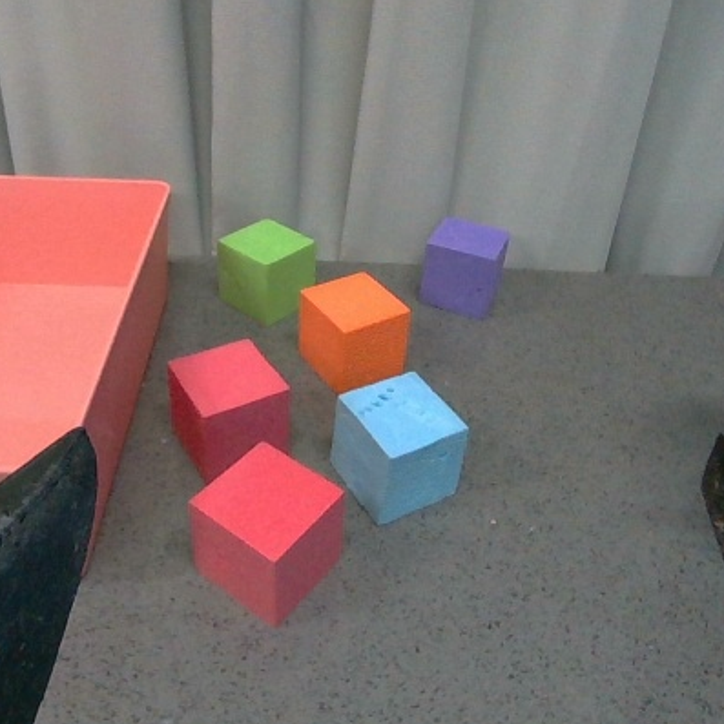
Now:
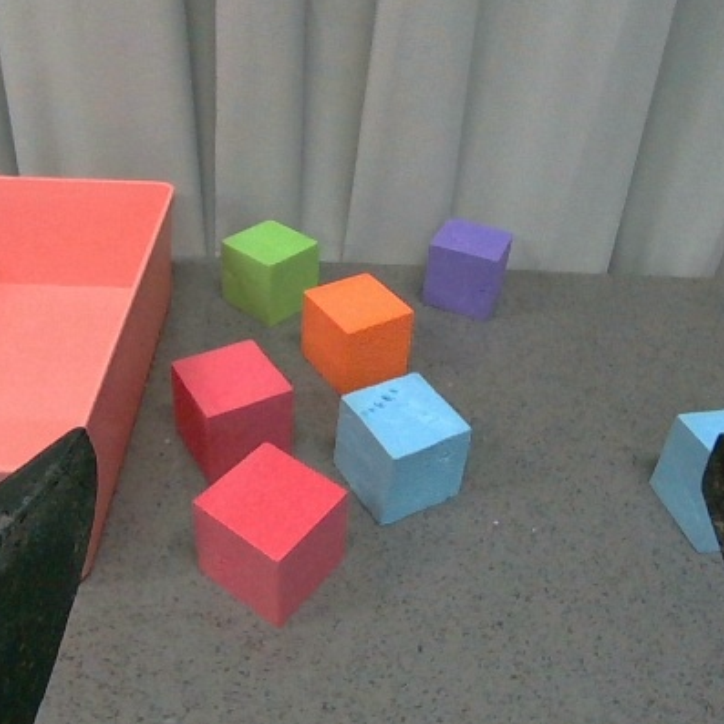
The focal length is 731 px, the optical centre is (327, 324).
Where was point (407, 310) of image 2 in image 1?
[404, 310]
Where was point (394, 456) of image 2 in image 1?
[391, 456]
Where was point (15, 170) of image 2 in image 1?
[11, 169]
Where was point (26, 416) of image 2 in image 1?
[22, 416]
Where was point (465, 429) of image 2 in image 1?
[462, 428]
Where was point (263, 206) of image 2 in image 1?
[260, 205]
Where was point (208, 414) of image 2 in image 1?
[205, 414]
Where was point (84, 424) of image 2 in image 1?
[82, 423]
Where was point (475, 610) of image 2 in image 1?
[472, 609]
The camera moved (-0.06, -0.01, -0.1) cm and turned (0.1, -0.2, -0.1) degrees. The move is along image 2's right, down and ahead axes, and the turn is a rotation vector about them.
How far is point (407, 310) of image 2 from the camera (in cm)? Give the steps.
Same point in image 1: (404, 310)
Lens distortion: small
Without the rotation = (404, 310) rotated by (-0.1, 0.2, 0.1) degrees = (407, 311)
Disparity in y = 311 - 310 = 1 px, too small to triangulate
Estimated depth ≈ 54.0 cm
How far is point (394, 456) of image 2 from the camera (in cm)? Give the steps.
Same point in image 1: (391, 456)
Lens distortion: small
Without the rotation = (391, 456) rotated by (-0.1, 0.2, 0.1) degrees = (393, 457)
Disparity in x = 393 - 394 = -1 px, too small to triangulate
Estimated depth ≈ 41.8 cm
